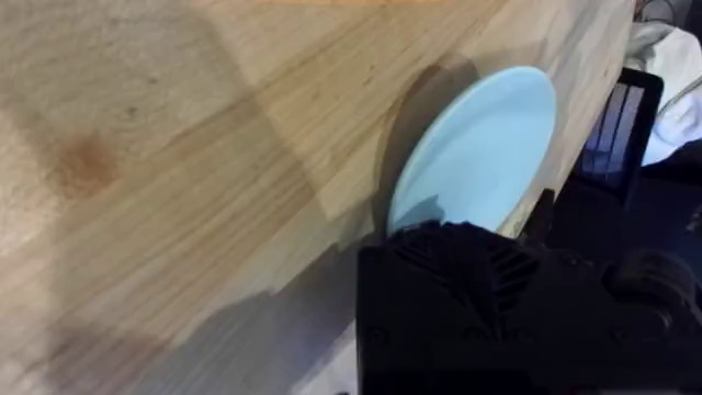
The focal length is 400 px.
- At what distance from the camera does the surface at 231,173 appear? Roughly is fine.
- 11 centimeters
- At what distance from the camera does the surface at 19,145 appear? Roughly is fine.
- 7 centimeters
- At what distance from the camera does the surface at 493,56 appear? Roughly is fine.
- 23 centimeters
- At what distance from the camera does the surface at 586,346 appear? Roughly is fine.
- 11 centimeters
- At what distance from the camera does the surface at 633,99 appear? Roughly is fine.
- 107 centimeters
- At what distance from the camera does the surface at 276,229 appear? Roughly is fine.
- 13 centimeters
